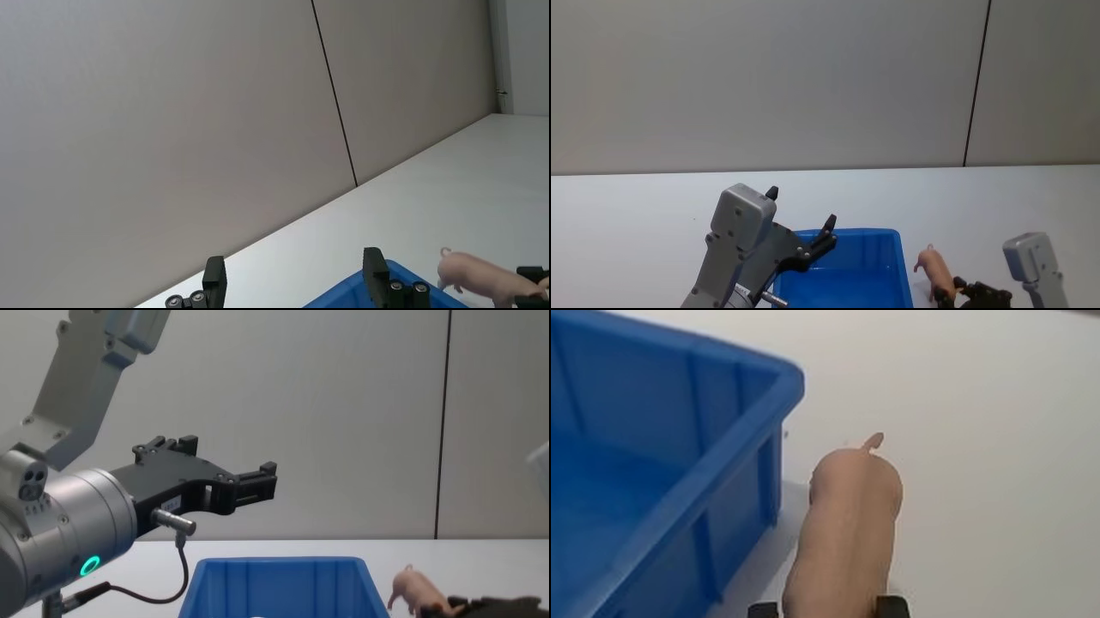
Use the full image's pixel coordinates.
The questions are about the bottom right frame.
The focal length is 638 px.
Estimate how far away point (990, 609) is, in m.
0.258
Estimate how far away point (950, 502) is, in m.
0.305
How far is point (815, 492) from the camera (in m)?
0.192
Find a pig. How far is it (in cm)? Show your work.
Location: (842, 554)
Endpoints: (787, 578), (882, 594)
Apparent size = √((882 − 787)² + (594 − 578)²) = 96 px
True size ≈ 2.6 cm
Distance = focal length × true size / apparent size = 638 × 2.6 / 96 = 17.3 cm
